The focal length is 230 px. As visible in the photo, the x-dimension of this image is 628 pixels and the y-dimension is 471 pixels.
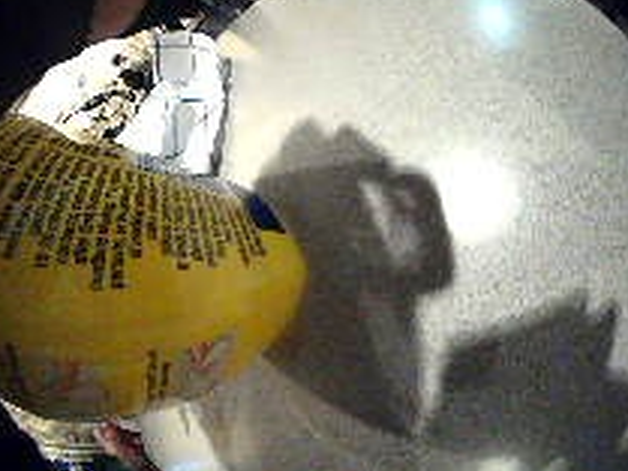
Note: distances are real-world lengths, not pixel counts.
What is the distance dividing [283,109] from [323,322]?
3.57 inches

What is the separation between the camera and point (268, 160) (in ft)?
0.315

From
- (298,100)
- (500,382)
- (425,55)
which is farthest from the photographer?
(298,100)

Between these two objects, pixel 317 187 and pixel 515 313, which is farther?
pixel 317 187

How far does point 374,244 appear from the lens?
62mm

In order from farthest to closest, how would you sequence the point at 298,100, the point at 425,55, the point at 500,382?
the point at 298,100
the point at 425,55
the point at 500,382

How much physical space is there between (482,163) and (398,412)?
0.226 feet

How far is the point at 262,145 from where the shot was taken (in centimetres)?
10.0

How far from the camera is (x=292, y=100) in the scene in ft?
0.302

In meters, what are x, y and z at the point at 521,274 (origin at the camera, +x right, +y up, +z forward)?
(0.045, -0.009, 0.038)

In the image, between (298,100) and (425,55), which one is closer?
(425,55)

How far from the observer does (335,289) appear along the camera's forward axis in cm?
6.9

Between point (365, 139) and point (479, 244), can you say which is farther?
point (365, 139)

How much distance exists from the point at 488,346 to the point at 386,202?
45 millimetres

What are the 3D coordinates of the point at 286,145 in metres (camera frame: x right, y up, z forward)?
(-0.011, 0.037, 0.090)

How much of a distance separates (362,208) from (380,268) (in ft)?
0.060

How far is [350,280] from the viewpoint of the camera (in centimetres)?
6.6

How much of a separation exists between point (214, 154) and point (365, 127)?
0.335 ft

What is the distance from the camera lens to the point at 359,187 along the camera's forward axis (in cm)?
6.7

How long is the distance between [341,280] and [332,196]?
1.07 inches

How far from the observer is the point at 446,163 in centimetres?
5.0

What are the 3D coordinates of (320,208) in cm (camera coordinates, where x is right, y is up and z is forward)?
(0.2, 0.9, 7.6)

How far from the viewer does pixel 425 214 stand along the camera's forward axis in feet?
0.177
